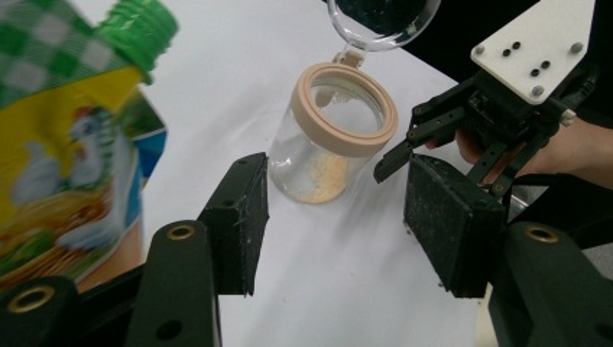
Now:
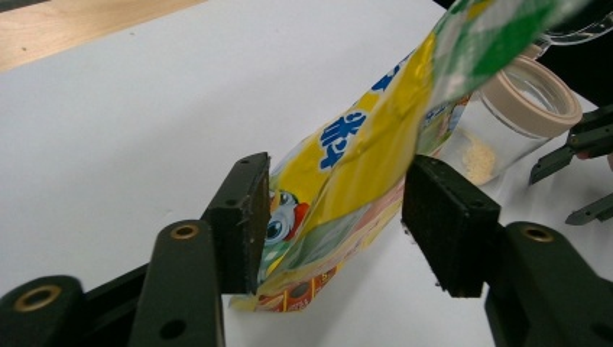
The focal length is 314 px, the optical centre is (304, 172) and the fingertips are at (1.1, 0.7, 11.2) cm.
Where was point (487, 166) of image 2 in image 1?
[339, 176]
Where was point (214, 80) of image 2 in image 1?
out of view
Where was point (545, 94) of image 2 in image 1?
[373, 104]
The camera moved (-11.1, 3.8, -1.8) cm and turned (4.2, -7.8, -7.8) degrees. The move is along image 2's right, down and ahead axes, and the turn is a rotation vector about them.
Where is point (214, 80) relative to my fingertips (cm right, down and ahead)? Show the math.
In image 1: out of view, so can't triangulate
Depth by eye ≈ 27.7 cm
Right of the camera = (x − centre x) × depth / focal length = (214 − 304) × 27.7 / 314 = -7.9 cm
Down from the camera = (y − centre y) × depth / focal length = (80 − 172) × 27.7 / 314 = -8.1 cm
Offset = (right, down, depth) − fingertips = (-7.9, -8.1, 27.7) − (1.1, 0.7, 11.2) = (-9.0, -8.8, 16.5) cm
Would the fingertips close on that exact spot? no
